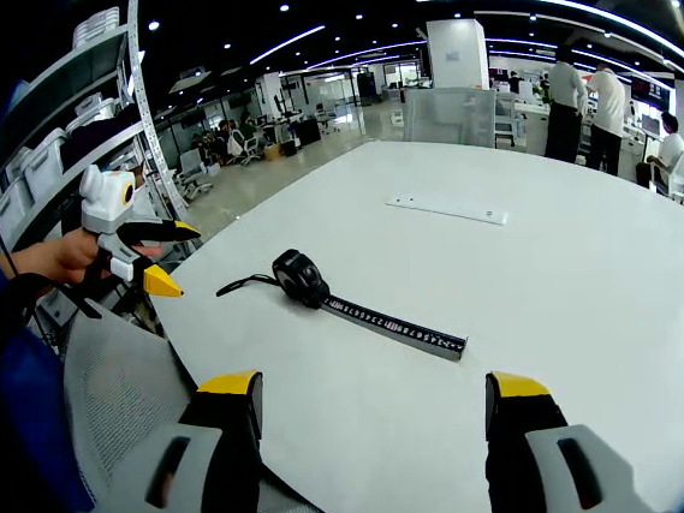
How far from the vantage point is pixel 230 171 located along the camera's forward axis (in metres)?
4.73

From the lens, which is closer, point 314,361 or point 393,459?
point 393,459

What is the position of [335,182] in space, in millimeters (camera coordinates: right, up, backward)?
(-23, 249, -832)

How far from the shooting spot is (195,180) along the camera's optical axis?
4.09 meters

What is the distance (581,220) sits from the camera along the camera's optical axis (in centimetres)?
40.4

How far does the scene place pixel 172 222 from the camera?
12.69 inches

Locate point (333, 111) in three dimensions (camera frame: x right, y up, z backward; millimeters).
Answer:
(-252, 3261, -5092)

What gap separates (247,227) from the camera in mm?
713

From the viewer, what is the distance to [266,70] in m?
4.89

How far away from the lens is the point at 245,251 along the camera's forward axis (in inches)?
23.82

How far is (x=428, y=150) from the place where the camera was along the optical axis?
92.2 cm

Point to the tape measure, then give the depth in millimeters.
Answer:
(299,278), 381 millimeters

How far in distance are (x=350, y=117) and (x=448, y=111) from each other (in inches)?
183.71

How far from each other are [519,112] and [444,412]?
3.05 metres

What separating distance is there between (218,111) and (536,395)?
22.745 ft

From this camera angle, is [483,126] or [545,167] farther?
[483,126]

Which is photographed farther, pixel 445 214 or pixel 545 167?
pixel 545 167

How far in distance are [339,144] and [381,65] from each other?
2.75 m
